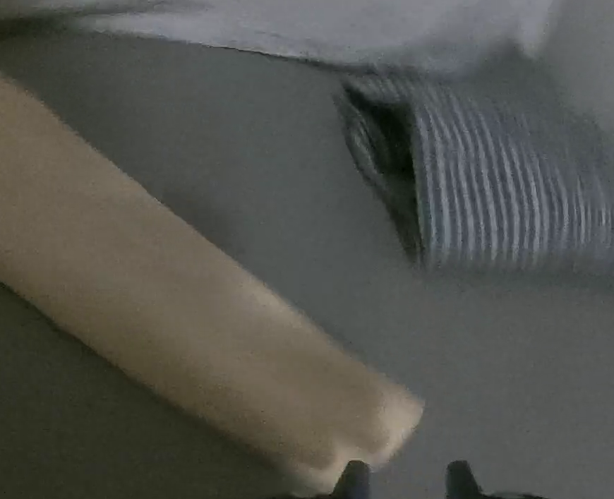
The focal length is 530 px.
Of the two, the point at (566, 401) and the point at (448, 53), which one is farther back?
Answer:
The point at (448, 53) is more distant.
Report the depth value at the point at (212, 102). Answer in centimetres.
Answer:
45.5 cm.
I'm wondering how far the point at (560, 46) is from the point at (448, 53). Answer in centimetres.
Answer:
roughly 14.3 cm
Tell me how far into the scene the point at (560, 46) sits, measured from the camera. Answer in centimetres.
Answer:
I'd estimate 56.5 cm.
distance from camera to the point at (486, 387) in centimetres?
Answer:
27.0 cm, roughly.
Distance from the point at (391, 244) to the point at (212, 102) in centimetres?
Answer:
~21.9 cm
Work out how far the point at (391, 244) is from the camera's viewpoint. Answer in centimetres.
Answer:
The point at (391, 244) sits about 35.0 cm away.
Could you estimate how far the point at (497, 469) is from the camera in centimetres?
Answer:
Approximately 22.8 cm.
